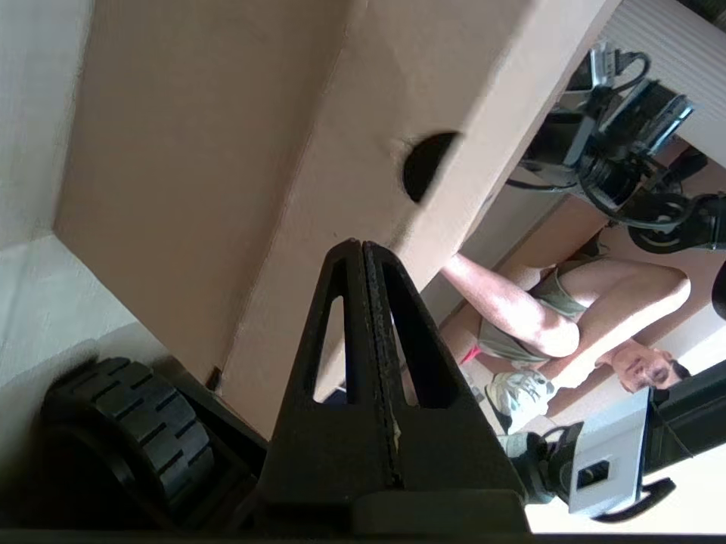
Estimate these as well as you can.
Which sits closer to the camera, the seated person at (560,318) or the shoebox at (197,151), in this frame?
shoebox
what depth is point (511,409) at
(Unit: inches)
47.2
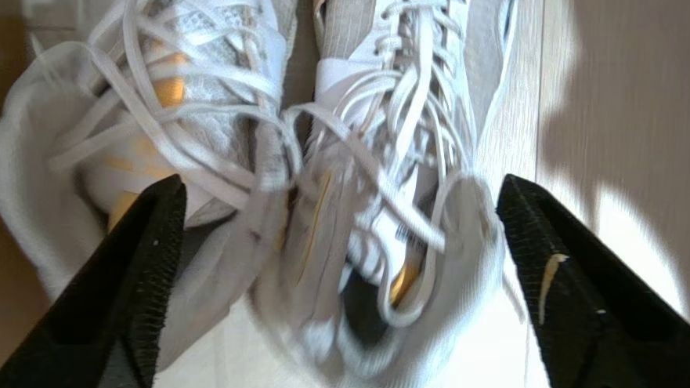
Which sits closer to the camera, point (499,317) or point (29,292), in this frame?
point (29,292)
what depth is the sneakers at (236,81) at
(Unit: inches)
8.2
